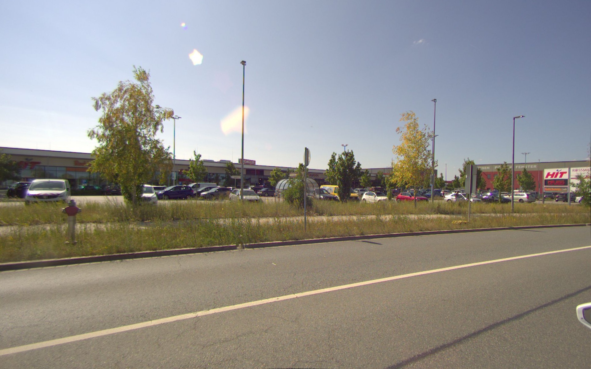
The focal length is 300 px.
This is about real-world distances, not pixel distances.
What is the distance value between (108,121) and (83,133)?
1052mm

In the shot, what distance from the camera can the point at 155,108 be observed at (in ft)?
44.5

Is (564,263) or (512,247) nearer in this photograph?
(564,263)

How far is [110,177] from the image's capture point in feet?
42.4

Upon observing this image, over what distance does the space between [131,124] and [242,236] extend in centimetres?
793

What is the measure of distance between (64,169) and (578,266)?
62483mm

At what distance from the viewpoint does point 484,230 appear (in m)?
11.8

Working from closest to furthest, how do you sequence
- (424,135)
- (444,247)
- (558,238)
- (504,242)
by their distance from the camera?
(444,247)
(504,242)
(558,238)
(424,135)

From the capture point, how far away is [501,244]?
8.65 m

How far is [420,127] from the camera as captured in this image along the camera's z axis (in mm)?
21669

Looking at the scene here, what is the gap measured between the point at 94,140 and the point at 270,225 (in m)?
8.65

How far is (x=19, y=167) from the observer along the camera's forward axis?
152 feet

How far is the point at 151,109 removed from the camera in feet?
44.7

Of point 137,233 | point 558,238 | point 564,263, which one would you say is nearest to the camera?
point 564,263

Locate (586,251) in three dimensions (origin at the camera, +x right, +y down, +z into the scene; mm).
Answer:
(7331, 1591, 7697)

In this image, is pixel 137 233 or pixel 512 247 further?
pixel 512 247

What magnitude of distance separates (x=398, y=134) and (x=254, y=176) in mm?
50942

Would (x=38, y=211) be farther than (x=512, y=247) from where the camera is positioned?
Yes

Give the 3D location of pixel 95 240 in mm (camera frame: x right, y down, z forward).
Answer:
(-4689, 1210, 7017)

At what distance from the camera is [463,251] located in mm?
7470

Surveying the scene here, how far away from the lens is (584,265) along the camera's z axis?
20.3ft

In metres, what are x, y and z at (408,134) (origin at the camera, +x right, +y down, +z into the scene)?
(8.01, -3.65, 21.85)

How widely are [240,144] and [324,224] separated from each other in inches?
529
